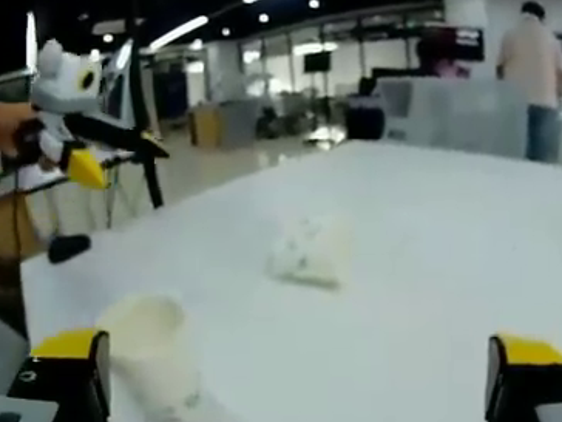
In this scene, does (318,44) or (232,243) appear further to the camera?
(318,44)

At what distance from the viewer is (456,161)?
0.870 meters

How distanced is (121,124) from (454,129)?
3.368 feet

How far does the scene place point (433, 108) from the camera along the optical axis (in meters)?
1.034

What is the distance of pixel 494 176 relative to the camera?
2.304 feet

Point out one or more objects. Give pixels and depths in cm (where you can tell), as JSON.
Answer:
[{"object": "single white paper cup", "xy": [150, 351]}, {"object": "white table", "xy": [433, 280], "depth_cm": 37.5}]

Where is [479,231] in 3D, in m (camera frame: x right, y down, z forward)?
(0.328, 0.037, 0.470)

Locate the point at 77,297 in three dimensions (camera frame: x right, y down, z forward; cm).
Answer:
(-30.3, 13.2, 40.7)

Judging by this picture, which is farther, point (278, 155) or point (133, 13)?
point (278, 155)

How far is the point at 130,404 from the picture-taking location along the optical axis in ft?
0.790

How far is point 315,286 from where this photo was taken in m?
0.404

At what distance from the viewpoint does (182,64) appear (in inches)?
219.58

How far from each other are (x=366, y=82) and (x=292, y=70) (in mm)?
1558

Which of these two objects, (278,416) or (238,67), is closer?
(278,416)

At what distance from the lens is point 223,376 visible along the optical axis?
0.911 ft

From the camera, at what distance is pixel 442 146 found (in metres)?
1.026

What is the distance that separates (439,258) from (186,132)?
6.177m

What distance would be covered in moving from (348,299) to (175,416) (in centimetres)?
23.6
